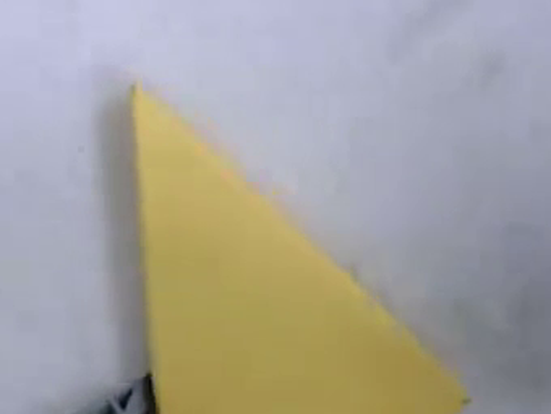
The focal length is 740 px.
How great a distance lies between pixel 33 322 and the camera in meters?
0.119

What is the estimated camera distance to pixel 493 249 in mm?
122

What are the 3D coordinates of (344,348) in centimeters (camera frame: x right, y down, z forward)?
(1.2, 2.4, 12.6)

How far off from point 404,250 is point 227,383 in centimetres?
3.7

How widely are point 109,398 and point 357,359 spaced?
0.043m

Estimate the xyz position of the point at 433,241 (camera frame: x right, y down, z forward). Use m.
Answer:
(0.025, 0.005, 0.120)

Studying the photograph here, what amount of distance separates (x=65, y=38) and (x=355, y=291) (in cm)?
6.0

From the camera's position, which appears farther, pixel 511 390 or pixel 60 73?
pixel 511 390

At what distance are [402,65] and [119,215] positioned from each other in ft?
0.155

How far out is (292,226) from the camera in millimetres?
119

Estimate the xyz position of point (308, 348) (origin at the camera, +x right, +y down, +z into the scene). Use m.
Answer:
(0.006, 0.024, 0.126)

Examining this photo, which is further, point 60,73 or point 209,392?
point 209,392

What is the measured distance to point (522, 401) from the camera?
0.133m

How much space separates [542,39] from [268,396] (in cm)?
6.9

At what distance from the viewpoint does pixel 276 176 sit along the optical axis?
0.114m

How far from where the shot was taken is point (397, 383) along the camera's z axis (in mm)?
129

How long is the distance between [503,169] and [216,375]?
0.056 metres

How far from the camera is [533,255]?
123 millimetres

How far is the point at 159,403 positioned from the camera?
0.409 feet

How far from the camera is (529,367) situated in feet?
0.430
